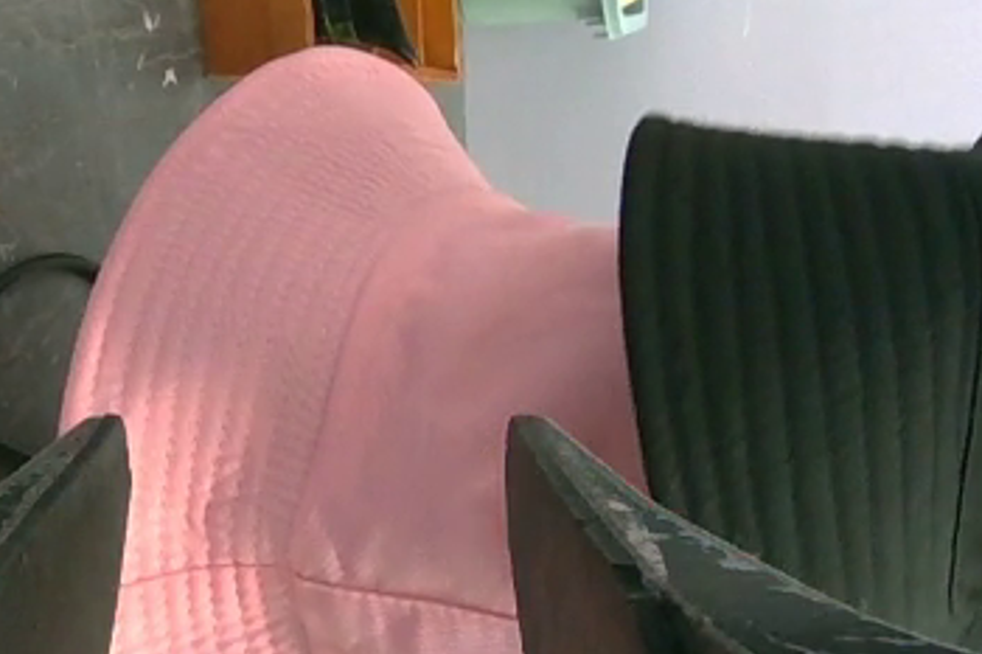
Given the gripper's current pointing direction, how far ahead of the fingertips is the pink hat seen at [326, 312]?
A. 3.1 inches
B. 1.5 inches
A
Approach-axis distance from fingertips to the black hat seen at [918, 366], please.
A. 1.8 inches
B. 1.2 inches
B
Which direction and how far sideways to align the fingertips with the black hat seen at [918, 366]?
A. 4.2 inches left
B. 4.2 inches right
B
How far sideways must you move the gripper to be aligned with the pink hat seen at [326, 312]?
0.1 inches right
